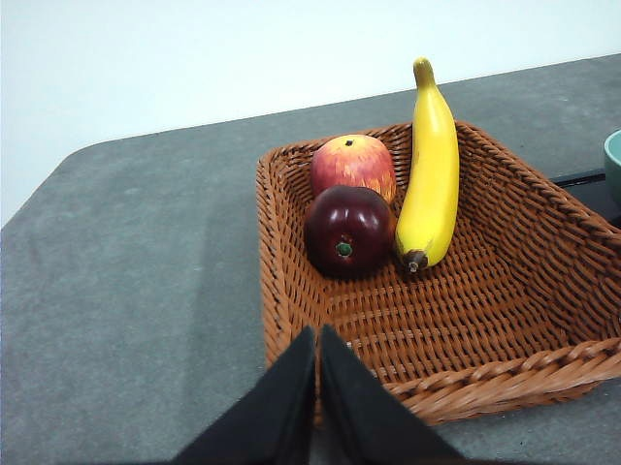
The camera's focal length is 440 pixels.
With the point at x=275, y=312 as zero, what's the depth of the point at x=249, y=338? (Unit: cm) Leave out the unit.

7.1

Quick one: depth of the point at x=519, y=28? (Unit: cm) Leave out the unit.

67.3

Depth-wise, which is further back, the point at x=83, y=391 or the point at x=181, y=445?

point at x=83, y=391

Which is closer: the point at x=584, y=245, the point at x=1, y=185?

point at x=584, y=245

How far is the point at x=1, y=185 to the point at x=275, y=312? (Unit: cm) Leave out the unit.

65.5

